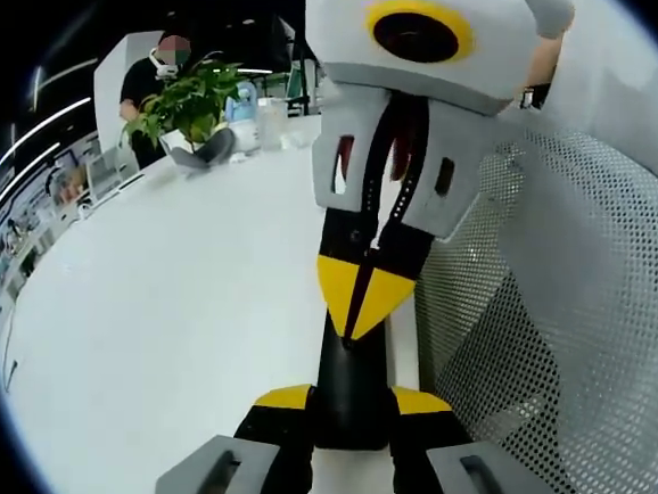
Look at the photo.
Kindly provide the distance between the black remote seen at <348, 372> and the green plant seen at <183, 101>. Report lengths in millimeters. 653 millimeters
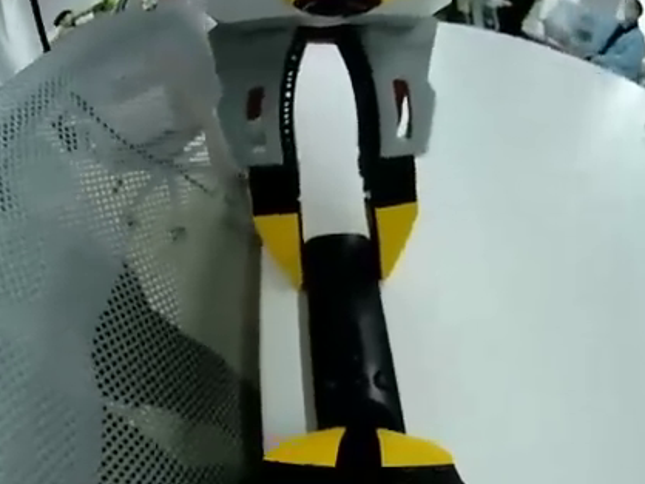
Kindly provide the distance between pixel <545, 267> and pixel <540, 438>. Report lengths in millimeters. 112 millimeters
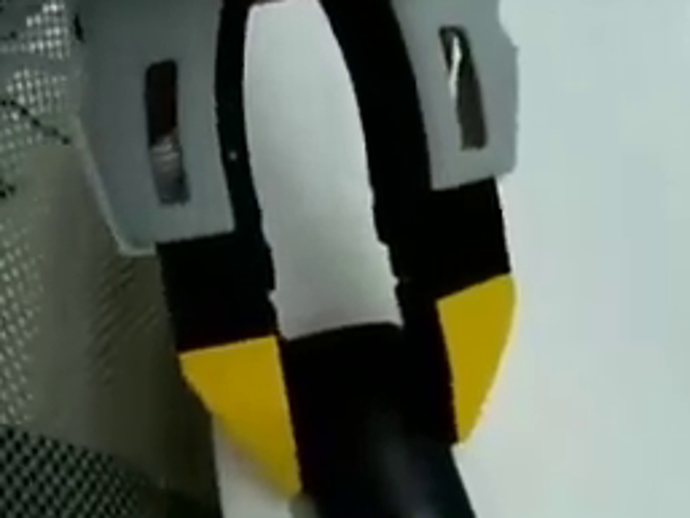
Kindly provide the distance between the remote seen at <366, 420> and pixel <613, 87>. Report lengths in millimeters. 197 millimeters
